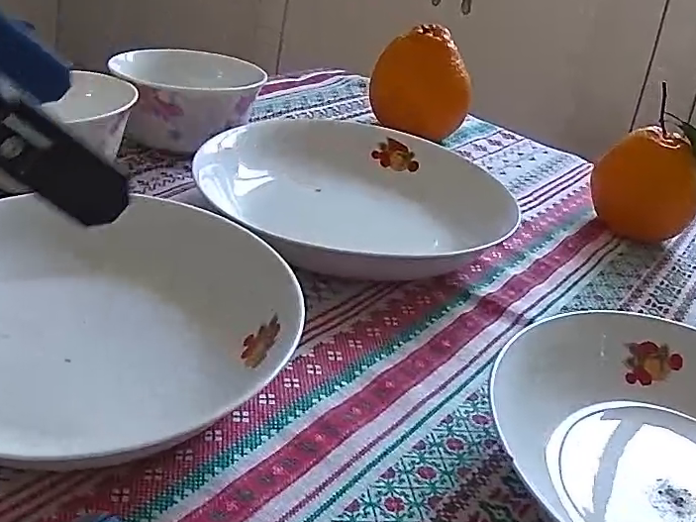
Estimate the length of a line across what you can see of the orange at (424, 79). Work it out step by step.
Physical size ≈ 7.8 cm
Endpoints: (375, 65), (471, 93)
Size in the image = √((471 − 375)² + (93 − 65)²) = 100 px
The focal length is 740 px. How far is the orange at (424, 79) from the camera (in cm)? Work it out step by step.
Depth = focal length × physical size ÷ size in the image = 740 × 7.8 ÷ 100 = 57.7 cm
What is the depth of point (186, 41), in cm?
158.3
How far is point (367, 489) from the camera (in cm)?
25.5
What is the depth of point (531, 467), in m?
0.25
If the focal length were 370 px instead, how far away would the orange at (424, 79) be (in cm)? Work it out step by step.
Depth = focal length × physical size ÷ size in the image = 370 × 7.8 ÷ 100 = 28.9 cm
